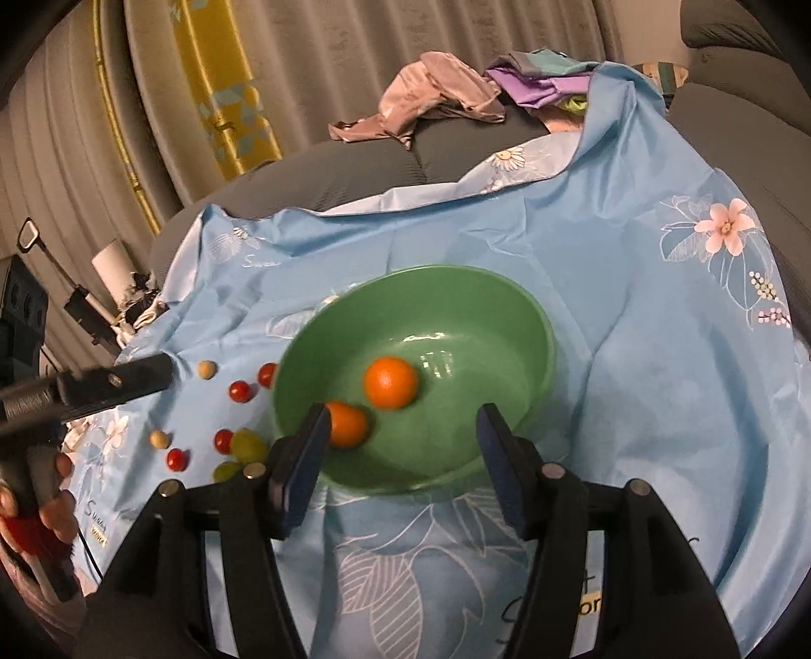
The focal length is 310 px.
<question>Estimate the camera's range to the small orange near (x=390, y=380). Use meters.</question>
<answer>That's 0.252 m.</answer>
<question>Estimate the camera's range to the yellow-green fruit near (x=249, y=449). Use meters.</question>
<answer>That's 0.239 m.</answer>
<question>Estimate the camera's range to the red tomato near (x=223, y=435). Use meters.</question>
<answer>That's 0.266 m.</answer>
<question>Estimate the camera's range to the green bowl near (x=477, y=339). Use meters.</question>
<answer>That's 0.285 m.</answer>
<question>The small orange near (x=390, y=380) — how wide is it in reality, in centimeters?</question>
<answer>About 4.6 cm, judging by the image.</answer>
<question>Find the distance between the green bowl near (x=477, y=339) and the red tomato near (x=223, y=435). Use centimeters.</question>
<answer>Close to 27.2 cm.</answer>
